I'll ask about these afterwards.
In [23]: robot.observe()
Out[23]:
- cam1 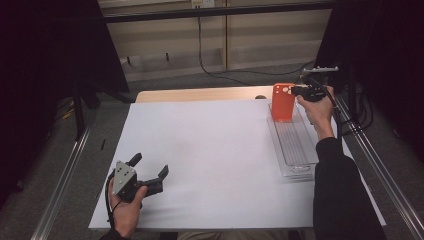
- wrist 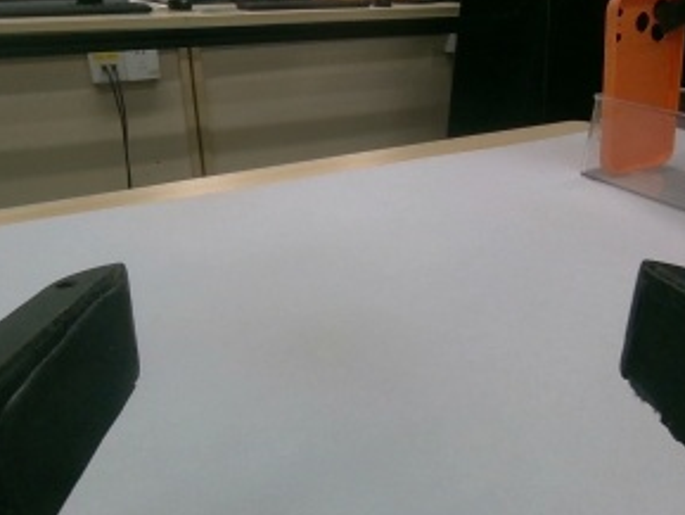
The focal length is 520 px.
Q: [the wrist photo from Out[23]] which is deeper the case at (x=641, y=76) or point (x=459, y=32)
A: Point (x=459, y=32)
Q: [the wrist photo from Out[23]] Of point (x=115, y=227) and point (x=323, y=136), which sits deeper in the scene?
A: Point (x=323, y=136)
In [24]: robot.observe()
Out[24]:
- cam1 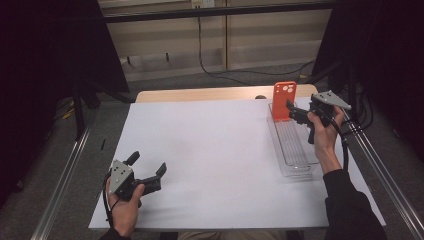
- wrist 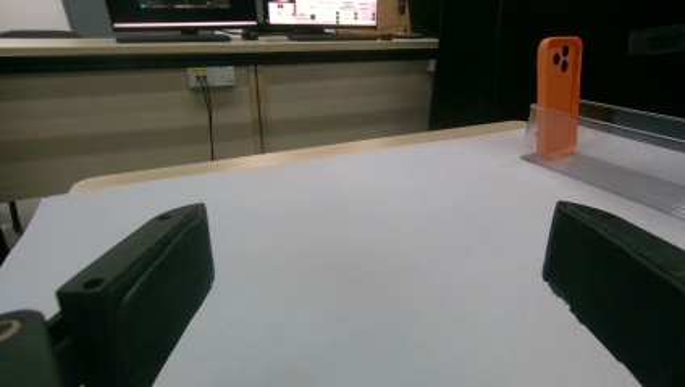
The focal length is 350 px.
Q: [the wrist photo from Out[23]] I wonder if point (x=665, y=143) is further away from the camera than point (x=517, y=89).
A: No
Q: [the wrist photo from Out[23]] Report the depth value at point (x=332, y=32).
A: 1517 mm
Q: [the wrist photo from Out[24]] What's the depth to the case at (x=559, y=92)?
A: 462 mm
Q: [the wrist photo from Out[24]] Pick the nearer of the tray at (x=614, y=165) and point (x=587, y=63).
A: The tray at (x=614, y=165)
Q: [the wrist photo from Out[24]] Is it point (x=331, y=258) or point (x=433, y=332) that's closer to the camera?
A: Point (x=433, y=332)
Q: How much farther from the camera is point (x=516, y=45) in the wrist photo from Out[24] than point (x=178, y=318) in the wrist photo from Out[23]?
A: 1053 mm
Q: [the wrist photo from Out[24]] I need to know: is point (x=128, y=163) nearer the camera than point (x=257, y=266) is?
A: No
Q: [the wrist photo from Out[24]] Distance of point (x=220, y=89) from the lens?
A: 1384 mm
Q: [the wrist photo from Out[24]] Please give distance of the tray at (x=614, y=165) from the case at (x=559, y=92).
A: 124 mm
